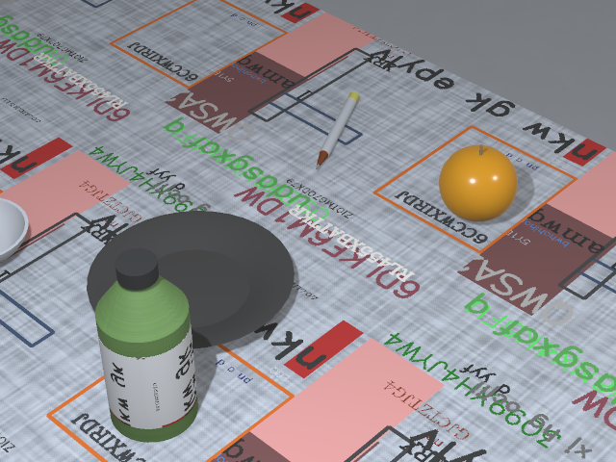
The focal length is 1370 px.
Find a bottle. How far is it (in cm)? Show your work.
Position in the image: (146, 351)
Edges: (100, 351), (191, 338)
Size in pixels = √((191 − 100)² + (351 − 338)²) = 92 px
Physical size ≈ 6.6 cm
Depth = focal length × physical size / size in pixels = 1370 × 6.6 / 92 = 98.3 cm
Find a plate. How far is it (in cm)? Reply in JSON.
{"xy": [209, 269], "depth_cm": 117.7}
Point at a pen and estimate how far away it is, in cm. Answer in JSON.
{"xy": [337, 128], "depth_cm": 132.2}
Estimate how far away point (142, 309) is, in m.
0.963
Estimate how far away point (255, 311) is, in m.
1.124
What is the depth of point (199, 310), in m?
1.137
